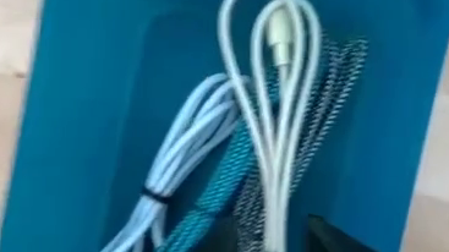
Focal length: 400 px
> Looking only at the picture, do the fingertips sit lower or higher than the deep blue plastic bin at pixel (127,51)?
lower
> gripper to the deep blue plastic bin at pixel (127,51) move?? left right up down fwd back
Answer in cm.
5.6 to the left, then 4.0 up, then 9.2 forward
